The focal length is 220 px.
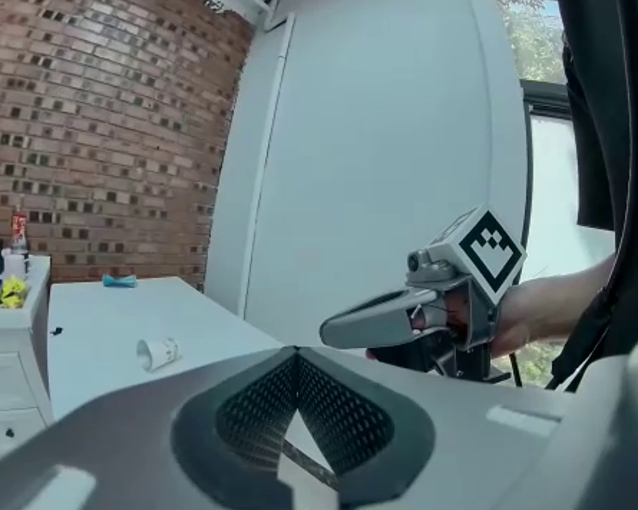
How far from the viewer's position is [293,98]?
86.7cm

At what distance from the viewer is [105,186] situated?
68.6 centimetres

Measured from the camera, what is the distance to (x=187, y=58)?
785 mm

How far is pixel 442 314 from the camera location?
6.83 inches

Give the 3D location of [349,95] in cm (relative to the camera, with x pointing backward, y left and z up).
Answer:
(-71.8, -12.8, 61.4)

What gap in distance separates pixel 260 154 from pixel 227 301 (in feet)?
2.648

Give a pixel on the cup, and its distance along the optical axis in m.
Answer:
(158, 351), 0.386 m

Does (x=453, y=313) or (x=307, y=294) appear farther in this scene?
(x=307, y=294)

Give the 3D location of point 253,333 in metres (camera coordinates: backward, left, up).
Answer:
(-0.687, 0.217, -0.265)

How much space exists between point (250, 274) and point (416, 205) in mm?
778

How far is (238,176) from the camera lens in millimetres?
1078

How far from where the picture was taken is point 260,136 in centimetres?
99.0

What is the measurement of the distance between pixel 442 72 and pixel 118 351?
1241mm

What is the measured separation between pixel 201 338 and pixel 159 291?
40.1cm

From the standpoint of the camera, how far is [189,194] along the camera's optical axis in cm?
105.4

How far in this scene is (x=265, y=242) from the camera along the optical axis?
95.7 centimetres

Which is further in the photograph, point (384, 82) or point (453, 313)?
point (384, 82)
